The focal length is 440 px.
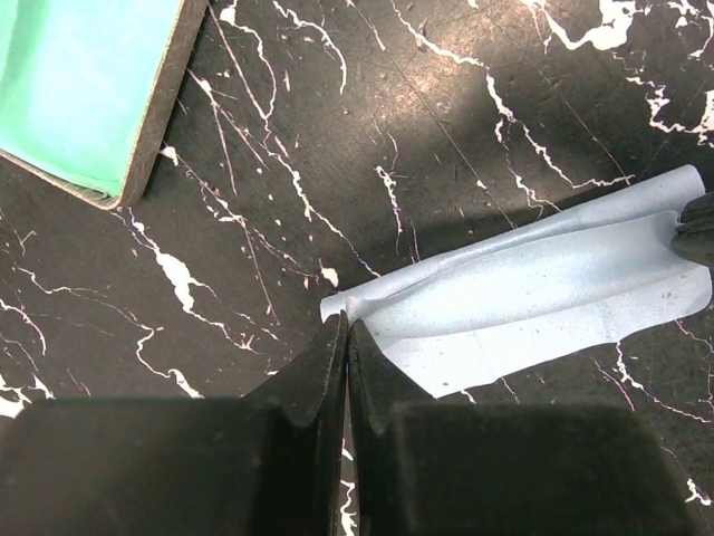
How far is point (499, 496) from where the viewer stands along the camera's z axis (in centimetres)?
2.9

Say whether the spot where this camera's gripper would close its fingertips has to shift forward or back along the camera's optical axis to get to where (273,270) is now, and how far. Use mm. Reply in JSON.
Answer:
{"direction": "forward", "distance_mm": 37}

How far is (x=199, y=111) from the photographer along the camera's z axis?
173 mm

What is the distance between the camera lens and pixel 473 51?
15.4 cm

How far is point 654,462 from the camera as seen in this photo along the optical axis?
31mm

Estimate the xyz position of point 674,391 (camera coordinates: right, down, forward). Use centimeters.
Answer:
(13.4, 5.0, 17.8)

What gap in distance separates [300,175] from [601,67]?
11.4cm

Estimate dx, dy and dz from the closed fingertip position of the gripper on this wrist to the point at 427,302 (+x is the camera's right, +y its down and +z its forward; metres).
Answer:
(0.031, -0.007, 0.013)

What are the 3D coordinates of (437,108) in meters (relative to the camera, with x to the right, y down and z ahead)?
(0.033, -0.060, 0.161)

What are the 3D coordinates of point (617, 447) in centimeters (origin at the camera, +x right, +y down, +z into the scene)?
(1.9, 1.3, 3.1)

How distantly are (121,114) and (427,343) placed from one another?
157 mm

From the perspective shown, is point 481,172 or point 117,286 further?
point 117,286

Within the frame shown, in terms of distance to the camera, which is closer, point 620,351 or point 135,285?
point 620,351

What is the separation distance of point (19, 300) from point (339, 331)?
17.6 cm

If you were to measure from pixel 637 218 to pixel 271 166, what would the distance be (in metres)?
0.14

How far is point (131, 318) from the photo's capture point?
7.97 inches

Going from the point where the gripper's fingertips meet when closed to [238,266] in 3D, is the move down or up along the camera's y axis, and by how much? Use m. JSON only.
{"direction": "up", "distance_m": 0.021}

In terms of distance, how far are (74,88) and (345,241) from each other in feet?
0.41

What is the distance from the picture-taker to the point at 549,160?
160 mm

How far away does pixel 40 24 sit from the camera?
0.17 meters

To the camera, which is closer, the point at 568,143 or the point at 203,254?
the point at 568,143

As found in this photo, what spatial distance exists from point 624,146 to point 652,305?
0.06m

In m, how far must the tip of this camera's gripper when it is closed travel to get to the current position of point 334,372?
0.05

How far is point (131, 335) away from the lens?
0.20m

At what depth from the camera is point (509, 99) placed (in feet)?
0.51
